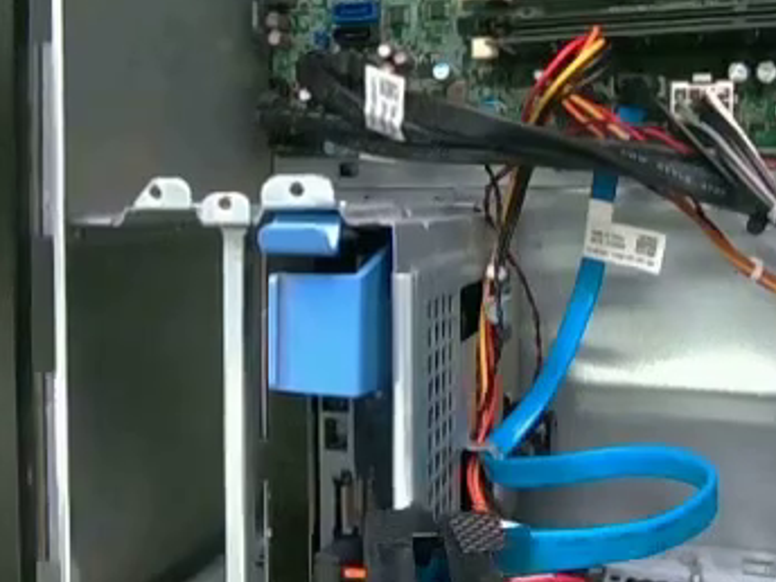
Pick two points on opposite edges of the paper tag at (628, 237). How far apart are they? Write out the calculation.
Physical size ≈ 2.3 cm
Edge pixels: (586, 228), (663, 245)
Size in pixels = √((663 - 586)² + (245 - 228)²) = 79 px
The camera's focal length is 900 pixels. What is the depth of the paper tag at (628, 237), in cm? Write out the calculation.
Distance = focal length × physical size / size in pixels = 900 × 2.3 / 79 = 26.2 cm
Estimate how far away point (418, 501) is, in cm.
20.5
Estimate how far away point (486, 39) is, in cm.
30.2
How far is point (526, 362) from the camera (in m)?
0.311
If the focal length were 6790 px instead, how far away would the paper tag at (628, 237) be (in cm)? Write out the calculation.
Distance = focal length × physical size / size in pixels = 6790 × 2.3 / 79 = 197.7 cm
